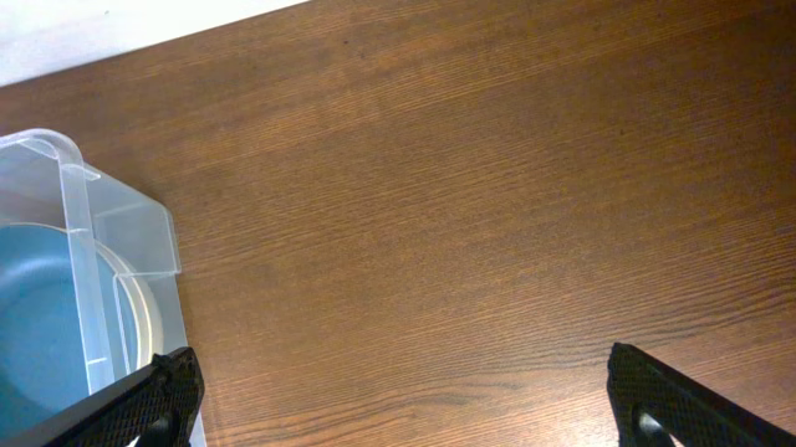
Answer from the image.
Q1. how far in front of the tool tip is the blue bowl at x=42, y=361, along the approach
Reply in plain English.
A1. That'd be 18.4 cm.

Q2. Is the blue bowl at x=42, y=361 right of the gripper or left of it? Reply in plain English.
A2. Looks like left.

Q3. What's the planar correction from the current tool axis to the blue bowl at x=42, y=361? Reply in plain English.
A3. Shift 29.8 cm left and 17.7 cm down.

